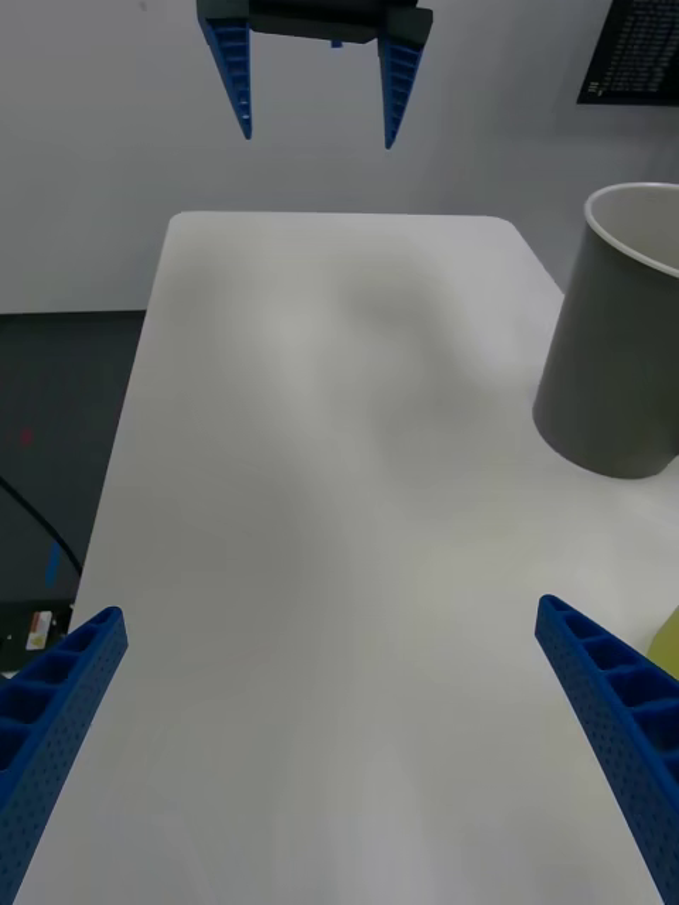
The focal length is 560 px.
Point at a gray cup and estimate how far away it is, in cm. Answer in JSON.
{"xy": [608, 382], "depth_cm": 50.1}
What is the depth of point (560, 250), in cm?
205.4
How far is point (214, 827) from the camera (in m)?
0.340
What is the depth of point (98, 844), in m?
0.329
